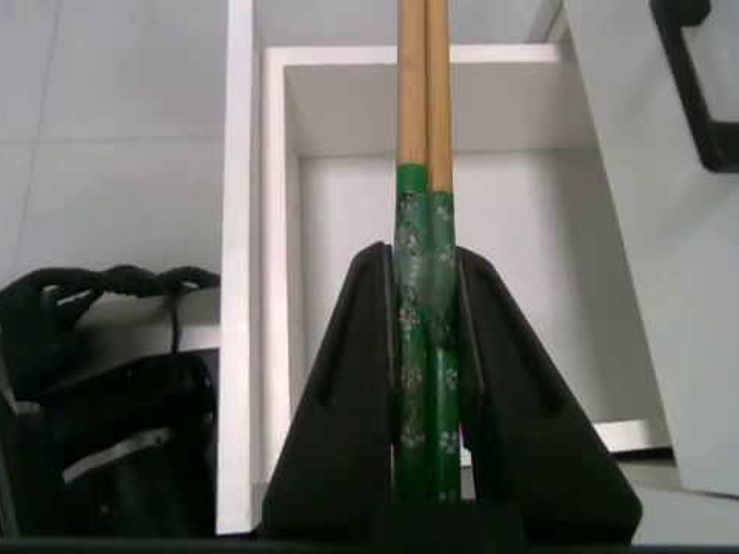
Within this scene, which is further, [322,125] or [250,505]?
[322,125]

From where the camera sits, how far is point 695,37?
0.769ft

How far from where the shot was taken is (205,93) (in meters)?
0.981

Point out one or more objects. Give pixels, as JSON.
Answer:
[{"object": "chopsticks", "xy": [424, 93]}]

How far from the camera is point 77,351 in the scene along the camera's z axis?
599 mm

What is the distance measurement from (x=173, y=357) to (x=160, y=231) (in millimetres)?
351

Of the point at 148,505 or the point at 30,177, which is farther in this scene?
the point at 30,177

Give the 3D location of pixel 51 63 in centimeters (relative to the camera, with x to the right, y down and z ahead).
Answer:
(-63.6, -42.7, 100.7)

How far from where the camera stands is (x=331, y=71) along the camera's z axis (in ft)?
1.310

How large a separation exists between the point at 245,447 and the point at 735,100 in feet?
0.967

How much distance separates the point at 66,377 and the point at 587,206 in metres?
0.620

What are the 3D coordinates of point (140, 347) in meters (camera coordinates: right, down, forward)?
(-0.281, 0.086, 0.622)

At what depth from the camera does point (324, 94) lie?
1.386 feet

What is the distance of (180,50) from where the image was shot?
101.5 centimetres

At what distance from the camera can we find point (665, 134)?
0.860 ft

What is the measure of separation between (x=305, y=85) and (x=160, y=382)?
1.350ft

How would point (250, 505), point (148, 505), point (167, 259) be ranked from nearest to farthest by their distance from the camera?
point (250, 505) → point (148, 505) → point (167, 259)

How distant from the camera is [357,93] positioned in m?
0.420
